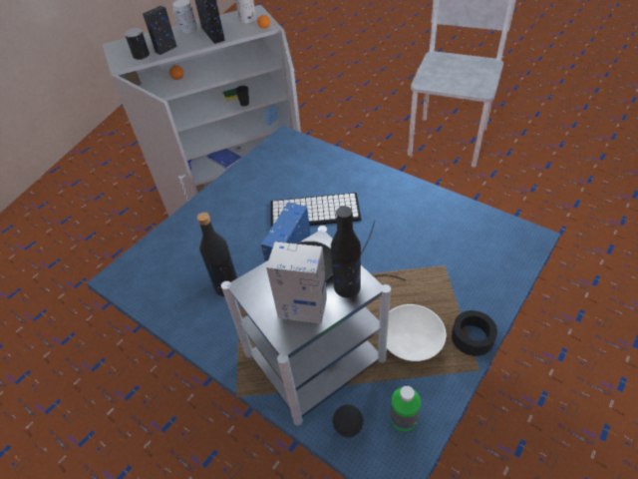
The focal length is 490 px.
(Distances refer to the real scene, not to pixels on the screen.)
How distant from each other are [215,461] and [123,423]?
16.81 inches

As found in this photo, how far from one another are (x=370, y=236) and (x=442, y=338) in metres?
0.43

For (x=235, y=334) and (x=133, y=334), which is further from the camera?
(x=133, y=334)

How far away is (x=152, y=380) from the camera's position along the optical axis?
2097 mm

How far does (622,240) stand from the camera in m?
2.44

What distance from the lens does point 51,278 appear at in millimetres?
2517

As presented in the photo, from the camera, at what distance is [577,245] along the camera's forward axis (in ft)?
7.98

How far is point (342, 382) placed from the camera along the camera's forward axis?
1245mm

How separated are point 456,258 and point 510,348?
805mm

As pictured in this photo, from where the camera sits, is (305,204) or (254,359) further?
(305,204)

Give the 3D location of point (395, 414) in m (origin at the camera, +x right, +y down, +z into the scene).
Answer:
(0.174, 0.400, 1.128)

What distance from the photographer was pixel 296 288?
94.4 centimetres

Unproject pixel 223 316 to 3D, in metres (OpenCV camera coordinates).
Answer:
(-0.274, 0.223, 1.423)

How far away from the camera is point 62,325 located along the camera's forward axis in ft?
7.60

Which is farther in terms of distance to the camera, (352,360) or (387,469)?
(352,360)

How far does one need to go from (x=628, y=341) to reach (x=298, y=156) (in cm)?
157.7

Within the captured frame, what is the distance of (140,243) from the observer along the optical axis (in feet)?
5.38
